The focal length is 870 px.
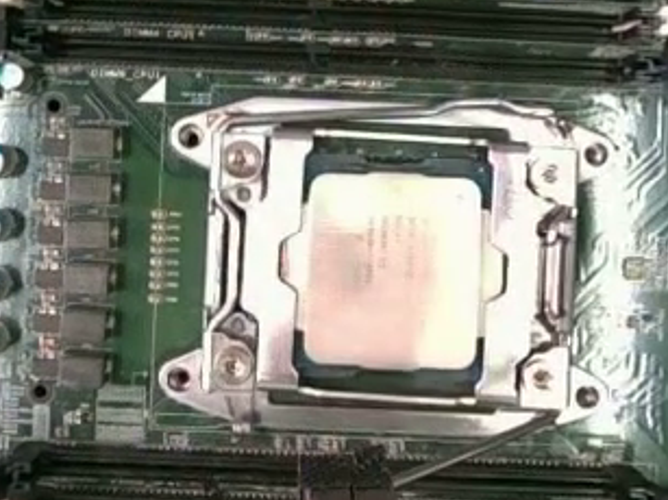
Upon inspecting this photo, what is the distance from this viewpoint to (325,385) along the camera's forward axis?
199 millimetres

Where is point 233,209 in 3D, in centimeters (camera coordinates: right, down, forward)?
(-2.2, -0.9, 19.4)

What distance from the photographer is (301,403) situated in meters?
0.20

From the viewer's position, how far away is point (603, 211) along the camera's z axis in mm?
204

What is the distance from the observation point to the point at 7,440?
0.657 ft

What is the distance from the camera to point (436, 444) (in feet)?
0.67

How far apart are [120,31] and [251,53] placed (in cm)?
3.1

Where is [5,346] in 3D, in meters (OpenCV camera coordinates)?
(-0.075, 0.022, 0.197)

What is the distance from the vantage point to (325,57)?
0.20 meters

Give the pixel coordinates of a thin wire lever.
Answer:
(462,455)

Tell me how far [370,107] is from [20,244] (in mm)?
86

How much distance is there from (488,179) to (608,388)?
0.06m

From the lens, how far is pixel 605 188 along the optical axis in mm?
203

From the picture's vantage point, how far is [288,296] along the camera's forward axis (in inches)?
7.64

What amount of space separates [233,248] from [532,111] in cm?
7.4

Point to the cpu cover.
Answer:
(255, 277)
